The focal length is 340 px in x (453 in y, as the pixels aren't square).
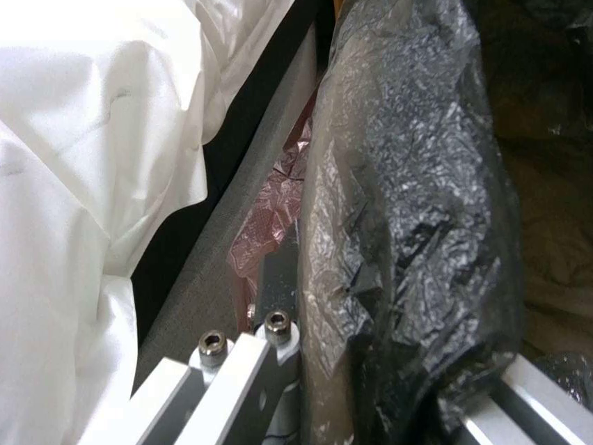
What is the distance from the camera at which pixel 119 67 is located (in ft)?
0.712

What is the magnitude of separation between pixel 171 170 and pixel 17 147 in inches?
4.04

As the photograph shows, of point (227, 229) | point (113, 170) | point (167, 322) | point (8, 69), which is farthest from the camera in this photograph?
point (227, 229)

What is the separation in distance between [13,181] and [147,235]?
11.4 centimetres

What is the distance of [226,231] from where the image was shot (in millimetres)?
534

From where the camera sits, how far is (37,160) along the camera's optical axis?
0.199 m

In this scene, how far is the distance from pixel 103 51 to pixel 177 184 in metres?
0.096

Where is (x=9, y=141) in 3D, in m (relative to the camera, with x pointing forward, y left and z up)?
(0.186, 0.166, 0.035)

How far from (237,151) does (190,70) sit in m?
0.327

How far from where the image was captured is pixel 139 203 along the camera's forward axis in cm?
26.4

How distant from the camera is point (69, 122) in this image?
0.211 meters

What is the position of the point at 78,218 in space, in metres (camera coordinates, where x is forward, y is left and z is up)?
(0.220, 0.146, 0.002)

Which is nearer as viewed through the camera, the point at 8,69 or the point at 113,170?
the point at 8,69

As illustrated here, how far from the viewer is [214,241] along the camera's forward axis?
51.6 cm

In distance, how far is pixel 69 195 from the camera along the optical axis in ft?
0.704

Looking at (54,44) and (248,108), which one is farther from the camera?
(248,108)

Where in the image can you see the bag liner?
(406,193)

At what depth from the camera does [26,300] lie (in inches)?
6.95
